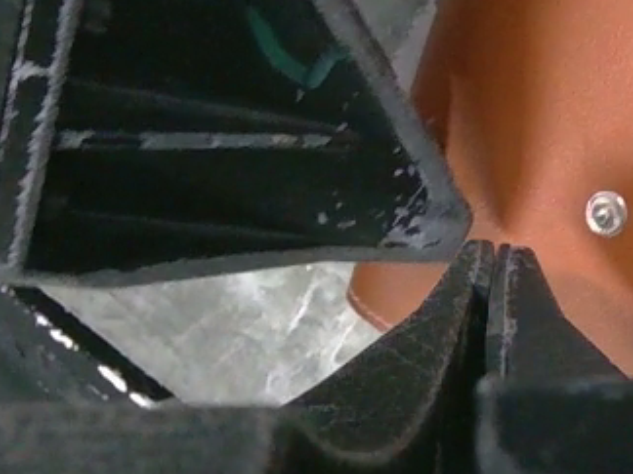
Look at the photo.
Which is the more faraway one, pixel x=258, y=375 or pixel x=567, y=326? pixel x=258, y=375
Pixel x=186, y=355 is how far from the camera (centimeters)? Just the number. 26.6
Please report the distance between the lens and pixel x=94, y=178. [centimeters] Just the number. 13.5
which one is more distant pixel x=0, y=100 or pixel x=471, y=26 pixel x=471, y=26
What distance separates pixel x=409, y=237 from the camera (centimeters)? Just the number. 16.2
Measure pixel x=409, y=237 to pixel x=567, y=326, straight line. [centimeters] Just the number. 6.5
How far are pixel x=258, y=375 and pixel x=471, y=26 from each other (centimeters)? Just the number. 12.5
